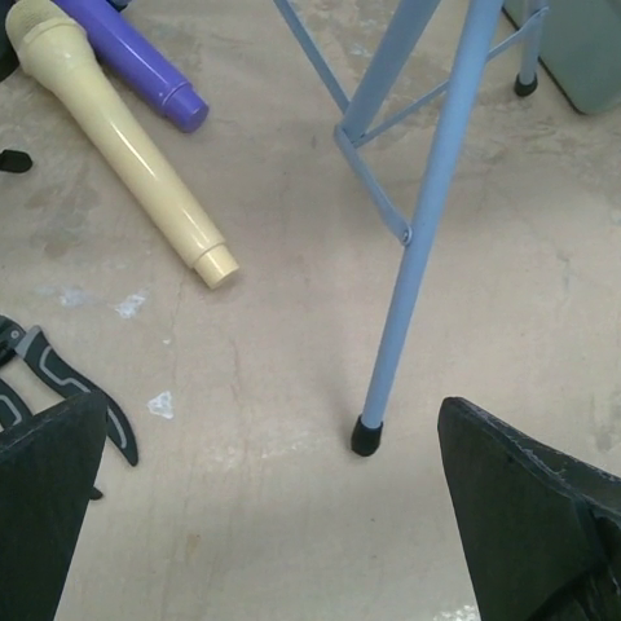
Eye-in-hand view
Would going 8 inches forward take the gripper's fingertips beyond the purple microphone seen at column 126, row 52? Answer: nope
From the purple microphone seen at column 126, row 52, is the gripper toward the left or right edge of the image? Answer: right
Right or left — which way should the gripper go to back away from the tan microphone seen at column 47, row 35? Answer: right
